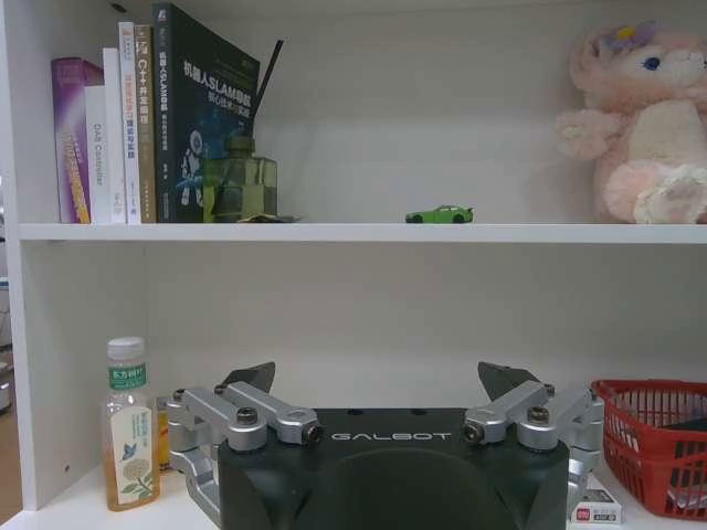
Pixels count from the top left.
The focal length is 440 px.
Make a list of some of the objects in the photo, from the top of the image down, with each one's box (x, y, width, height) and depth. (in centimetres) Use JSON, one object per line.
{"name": "black book", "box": [154, 2, 106, 221], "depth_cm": 57.2}
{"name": "white book", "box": [118, 21, 23, 203], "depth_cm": 51.2}
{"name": "pink plush toy", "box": [558, 22, 149, 201], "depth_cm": 53.0}
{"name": "brown book", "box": [135, 24, 22, 199], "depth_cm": 50.9}
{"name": "white book", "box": [103, 49, 23, 174], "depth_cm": 51.4}
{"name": "purple book", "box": [52, 57, 52, 167], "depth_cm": 53.0}
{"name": "white book", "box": [85, 86, 27, 138], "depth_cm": 53.7}
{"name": "green glass bottle", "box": [203, 137, 74, 86], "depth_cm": 57.3}
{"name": "green toy car", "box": [405, 205, 69, 19], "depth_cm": 52.7}
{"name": "plastic tea bottle", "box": [102, 337, 58, 174], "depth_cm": 51.7}
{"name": "red plastic basket", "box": [592, 380, 115, 142], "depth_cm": 49.5}

